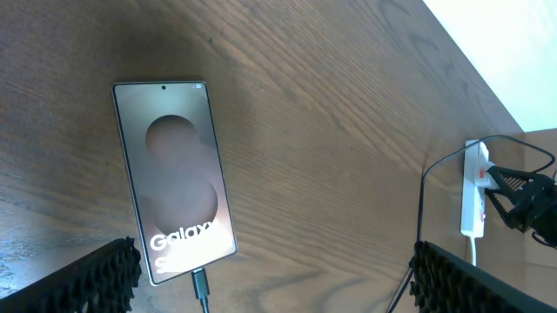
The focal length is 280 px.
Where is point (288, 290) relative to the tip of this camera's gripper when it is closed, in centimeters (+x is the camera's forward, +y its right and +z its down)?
(21.3, 1.0, 11.3)

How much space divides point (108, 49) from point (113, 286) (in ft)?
0.67

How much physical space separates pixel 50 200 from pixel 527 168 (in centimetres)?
115.6

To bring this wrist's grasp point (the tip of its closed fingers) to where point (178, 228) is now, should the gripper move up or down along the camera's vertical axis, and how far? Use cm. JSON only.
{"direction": "down", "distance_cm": 2.6}

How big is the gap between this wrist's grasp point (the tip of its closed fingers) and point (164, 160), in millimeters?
168

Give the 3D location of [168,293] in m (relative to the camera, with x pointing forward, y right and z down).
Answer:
(0.235, -0.094, 0.114)

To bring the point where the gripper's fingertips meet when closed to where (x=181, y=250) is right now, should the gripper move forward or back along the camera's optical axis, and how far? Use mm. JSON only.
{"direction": "forward", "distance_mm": 138}

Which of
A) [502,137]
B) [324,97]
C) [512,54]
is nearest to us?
[324,97]

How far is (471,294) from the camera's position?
7.2 centimetres

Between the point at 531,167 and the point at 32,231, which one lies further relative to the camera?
the point at 531,167

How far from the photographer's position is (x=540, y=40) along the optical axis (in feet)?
1.93

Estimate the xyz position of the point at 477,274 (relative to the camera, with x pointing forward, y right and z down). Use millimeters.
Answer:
(73, 51, 31)

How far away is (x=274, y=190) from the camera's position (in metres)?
0.31

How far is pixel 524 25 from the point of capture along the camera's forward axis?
1.848 ft

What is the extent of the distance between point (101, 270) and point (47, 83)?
0.610ft

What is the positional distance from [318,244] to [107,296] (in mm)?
283

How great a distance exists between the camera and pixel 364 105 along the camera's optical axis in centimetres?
41.3

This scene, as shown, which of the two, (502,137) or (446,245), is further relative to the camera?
(502,137)

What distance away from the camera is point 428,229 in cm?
50.0

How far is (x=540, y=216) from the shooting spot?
1.547ft

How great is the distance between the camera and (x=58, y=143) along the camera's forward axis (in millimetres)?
199

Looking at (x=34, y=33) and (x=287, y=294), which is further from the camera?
(x=287, y=294)

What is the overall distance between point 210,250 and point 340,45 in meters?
0.31

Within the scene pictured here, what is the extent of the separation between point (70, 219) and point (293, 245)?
0.21 meters

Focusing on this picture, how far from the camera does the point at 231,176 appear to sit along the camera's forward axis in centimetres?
27.8

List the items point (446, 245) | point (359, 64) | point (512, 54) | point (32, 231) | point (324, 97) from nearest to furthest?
point (32, 231) < point (324, 97) < point (359, 64) < point (446, 245) < point (512, 54)

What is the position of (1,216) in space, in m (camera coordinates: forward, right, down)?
(0.179, -0.178, 0.038)
